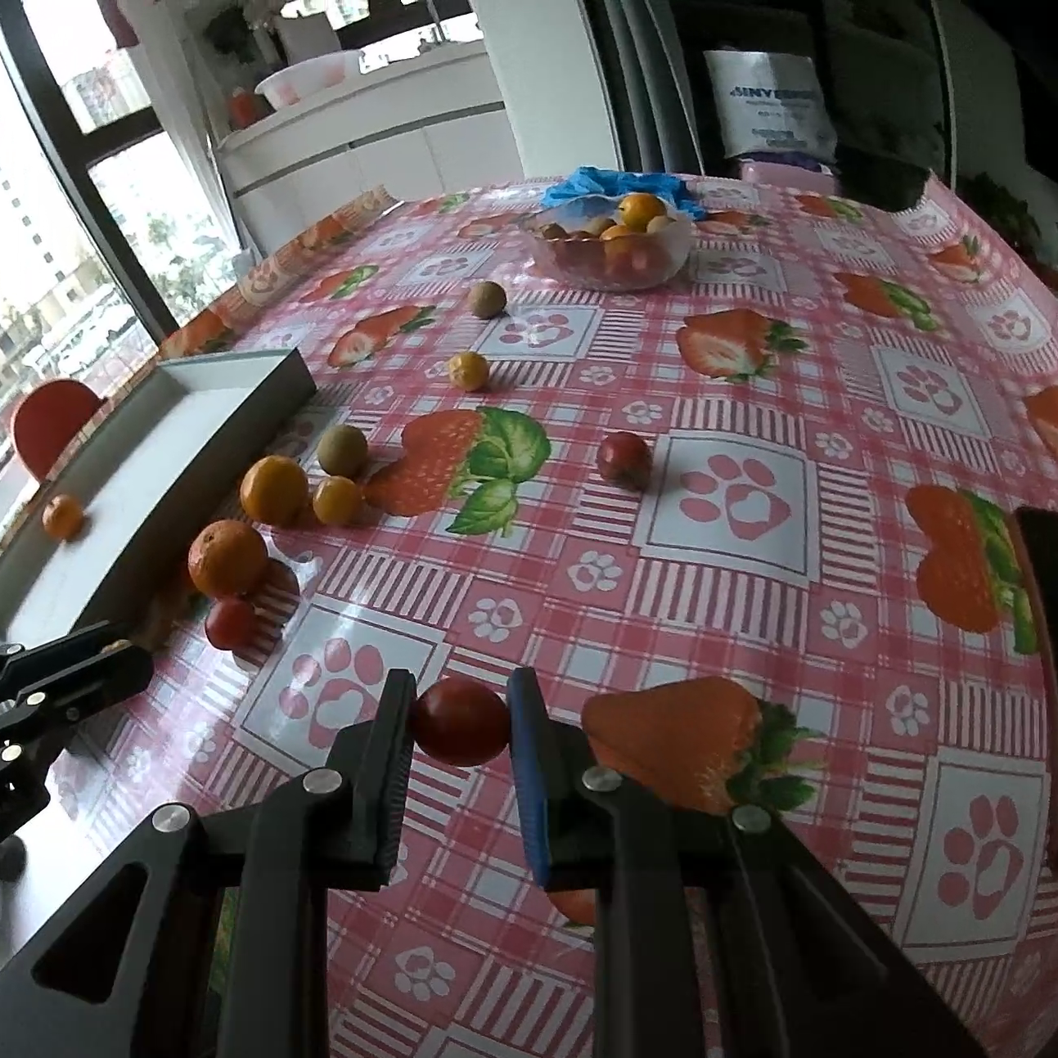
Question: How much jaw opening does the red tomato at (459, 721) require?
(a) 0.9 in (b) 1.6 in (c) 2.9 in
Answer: a

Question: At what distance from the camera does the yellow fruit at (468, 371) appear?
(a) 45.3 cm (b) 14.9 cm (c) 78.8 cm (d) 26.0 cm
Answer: d

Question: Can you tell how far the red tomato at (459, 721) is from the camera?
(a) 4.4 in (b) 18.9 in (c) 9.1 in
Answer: a

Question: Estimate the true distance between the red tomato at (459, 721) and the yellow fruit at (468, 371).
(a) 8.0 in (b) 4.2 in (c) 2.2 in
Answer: a

